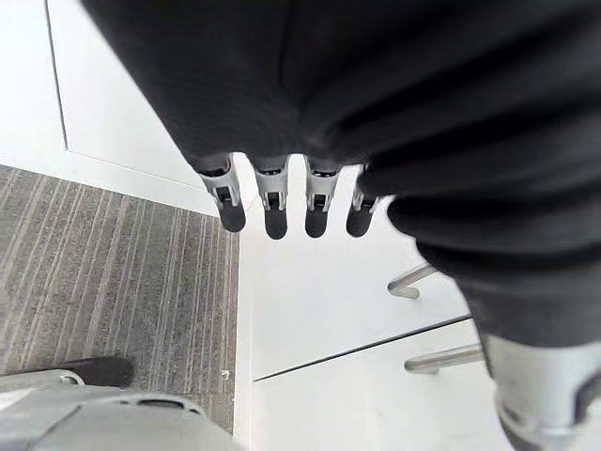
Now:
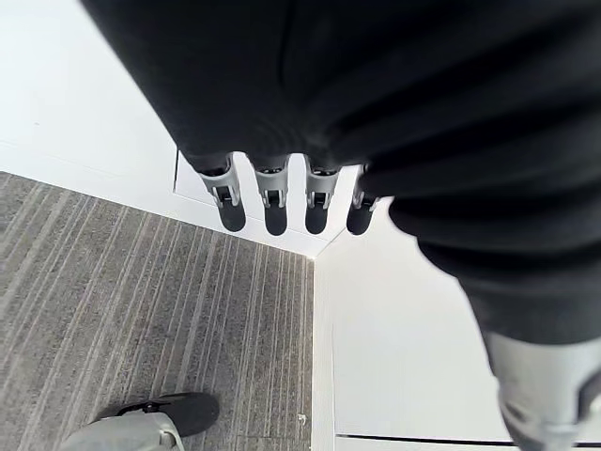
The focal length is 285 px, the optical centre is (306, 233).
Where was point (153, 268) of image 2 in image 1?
[51, 234]
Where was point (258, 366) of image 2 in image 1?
[178, 329]
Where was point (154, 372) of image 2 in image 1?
[56, 340]
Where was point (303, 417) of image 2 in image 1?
[227, 372]
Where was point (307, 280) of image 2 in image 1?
[232, 243]
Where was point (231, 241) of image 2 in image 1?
[145, 206]
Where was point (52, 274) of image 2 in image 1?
out of view
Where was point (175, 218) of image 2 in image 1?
[76, 181]
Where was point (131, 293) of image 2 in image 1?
[26, 261]
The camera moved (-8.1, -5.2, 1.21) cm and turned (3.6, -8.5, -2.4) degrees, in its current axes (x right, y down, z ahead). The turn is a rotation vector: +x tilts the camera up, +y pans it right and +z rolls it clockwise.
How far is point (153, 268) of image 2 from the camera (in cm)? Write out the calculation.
In image 1: (51, 234)
Lens distortion: small
Without the rotation = (51, 234) rotated by (-3.6, 8.5, 2.4) degrees = (118, 242)
Disparity in x = 118 - 153 = -35 px
Pixels from centre = 118 - 306 = -188 px
Depth = (focal length * move right - pixels from centre * move ahead) / disparity = (285 * (-8.1) - (-188) * 1.21) / (-35) = (-2308.5 - (-227.48)) / (-35) = -2081.02 / (-35) = 59.5 cm
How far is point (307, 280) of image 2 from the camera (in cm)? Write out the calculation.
In image 1: (232, 243)
Lens distortion: small
Without the rotation = (232, 243) rotated by (-3.6, 8.5, 2.4) degrees = (275, 258)
Disparity in x = 275 - 307 = -32 px
Pixels from centre = 275 - 306 = -31 px
Depth = (focal length * move right - pixels from centre * move ahead) / disparity = (285 * (-8.1) - (-31) * 1.21) / (-32) = (-2308.5 - (-37.51)) / (-32) = -2270.99 / (-32) = 71.0 cm
